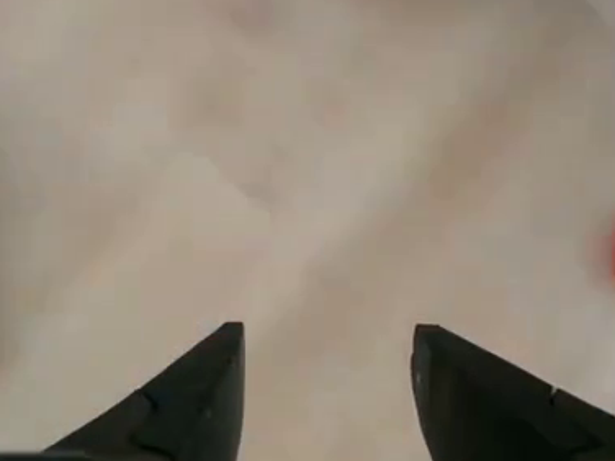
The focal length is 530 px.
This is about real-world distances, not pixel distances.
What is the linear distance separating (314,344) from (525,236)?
0.15 metres

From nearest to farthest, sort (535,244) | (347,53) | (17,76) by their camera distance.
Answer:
(17,76)
(347,53)
(535,244)

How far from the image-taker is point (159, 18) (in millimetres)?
272

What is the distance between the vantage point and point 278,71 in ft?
0.96

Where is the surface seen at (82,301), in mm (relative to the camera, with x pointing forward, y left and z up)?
(264, 116, -37)

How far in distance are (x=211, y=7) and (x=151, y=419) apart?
25.9 centimetres

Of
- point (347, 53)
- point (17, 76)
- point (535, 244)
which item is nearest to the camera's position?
point (17, 76)

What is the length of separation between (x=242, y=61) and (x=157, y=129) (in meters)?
0.06

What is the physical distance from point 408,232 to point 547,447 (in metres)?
0.26

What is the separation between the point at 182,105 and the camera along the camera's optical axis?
27.6cm

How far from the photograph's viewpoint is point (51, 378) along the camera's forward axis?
26.0cm

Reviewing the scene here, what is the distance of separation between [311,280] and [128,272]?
0.10m

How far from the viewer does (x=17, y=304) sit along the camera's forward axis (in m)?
0.25

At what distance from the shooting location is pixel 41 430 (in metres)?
0.26

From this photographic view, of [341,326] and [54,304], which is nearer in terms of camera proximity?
[54,304]

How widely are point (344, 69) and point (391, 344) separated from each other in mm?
162

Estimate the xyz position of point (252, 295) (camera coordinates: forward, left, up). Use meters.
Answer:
(0.291, 0.031, -0.036)

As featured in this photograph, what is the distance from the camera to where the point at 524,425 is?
0.219ft

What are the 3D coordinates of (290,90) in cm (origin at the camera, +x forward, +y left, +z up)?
(29.4, 1.0, 7.7)

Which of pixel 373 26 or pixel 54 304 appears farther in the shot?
pixel 373 26

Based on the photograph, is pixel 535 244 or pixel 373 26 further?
pixel 535 244

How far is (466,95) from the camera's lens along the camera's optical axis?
1.073 feet

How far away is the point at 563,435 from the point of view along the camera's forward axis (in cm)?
6.4
